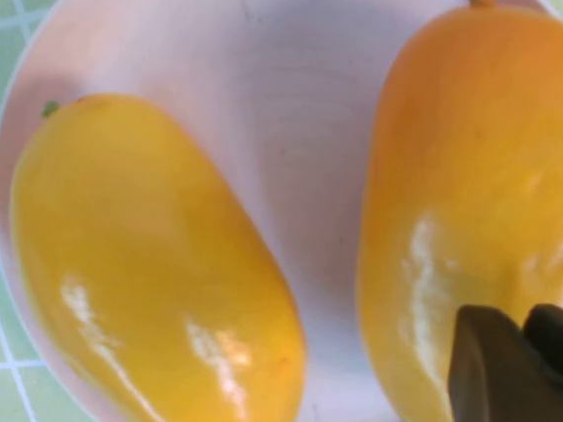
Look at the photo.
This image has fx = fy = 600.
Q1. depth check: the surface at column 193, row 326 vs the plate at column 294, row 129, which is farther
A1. That's the plate at column 294, row 129.

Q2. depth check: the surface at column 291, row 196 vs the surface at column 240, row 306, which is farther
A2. That's the surface at column 291, row 196.

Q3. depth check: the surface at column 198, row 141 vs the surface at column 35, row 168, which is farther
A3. That's the surface at column 198, row 141.

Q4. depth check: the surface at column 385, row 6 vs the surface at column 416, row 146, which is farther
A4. That's the surface at column 385, row 6.

